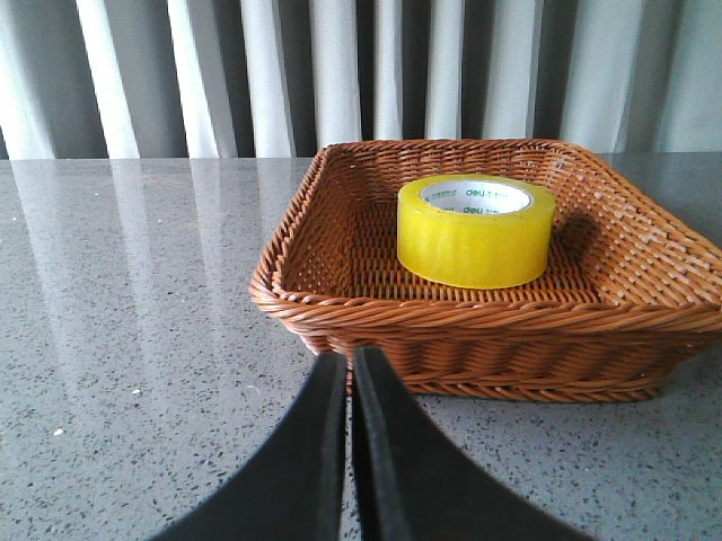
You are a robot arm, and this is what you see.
Operator: Would the spot at (56, 450) be farther from the viewpoint than the spot at (671, 223)?
(A) Yes (B) No
Robot: B
Operator: Would the spot at (96, 98) be farther from the viewpoint than the spot at (531, 312)?
(A) Yes (B) No
Robot: A
Operator: Report the point-to-point distance between the spot at (56, 450) and the spot at (671, 223).
(A) 20cm (B) 36cm
Robot: B
